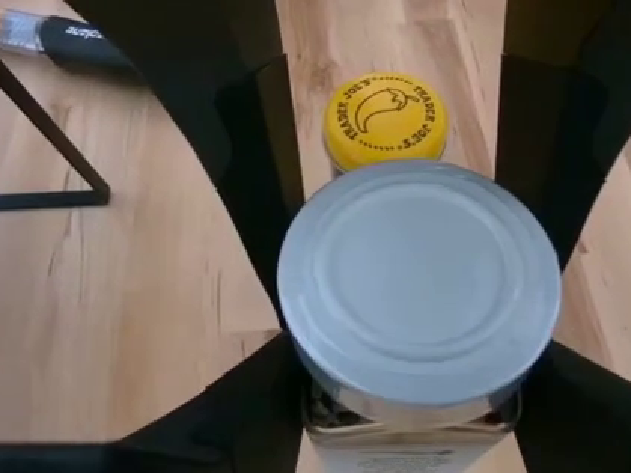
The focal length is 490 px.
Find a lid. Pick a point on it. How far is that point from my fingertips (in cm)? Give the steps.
Where the fingertips would meet: pixel (409, 349), depth: about 11.0 cm
Lid: pixel (422, 271), depth: about 7.7 cm
Forward = object depth - fingertip depth = 7.7 - 11.0 = -3.3 cm
Right of the fingertips: about -0.1 cm
Down from the fingertips: about -1.8 cm
Total distance = sqrt(forward^2 + right^2 + down^2) = sqrt((-3.3)^2 + (-0.1)^2 + (-1.8)^2) = 3.8 cm
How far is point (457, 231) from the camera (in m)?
0.080
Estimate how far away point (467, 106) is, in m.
0.335
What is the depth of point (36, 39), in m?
0.342
